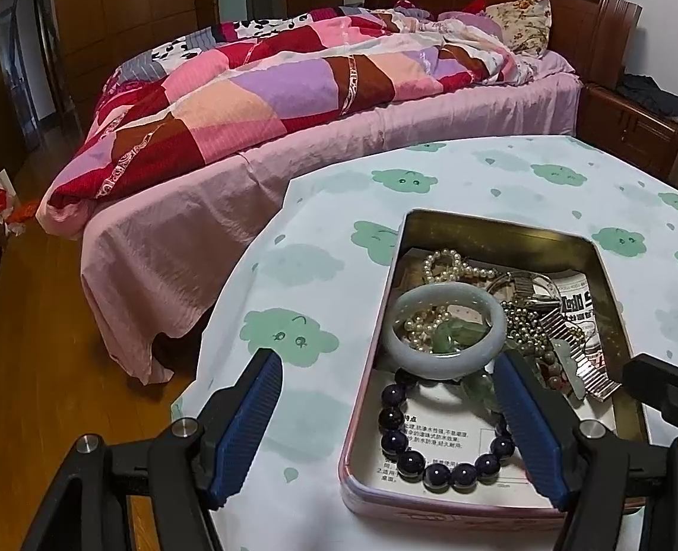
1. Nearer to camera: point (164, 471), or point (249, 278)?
point (164, 471)
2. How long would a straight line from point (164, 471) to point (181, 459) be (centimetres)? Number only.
0.5
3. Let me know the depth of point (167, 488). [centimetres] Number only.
5.9
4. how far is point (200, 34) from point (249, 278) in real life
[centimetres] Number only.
192.8
